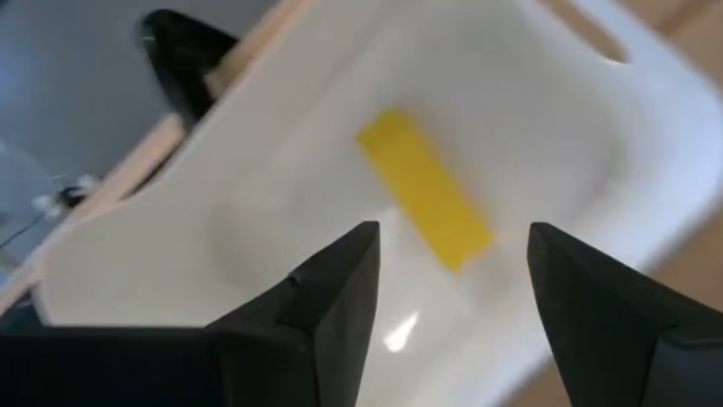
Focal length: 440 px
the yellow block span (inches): 3.1
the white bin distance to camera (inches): 7.5
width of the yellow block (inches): 1.0
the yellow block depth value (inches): 8.0
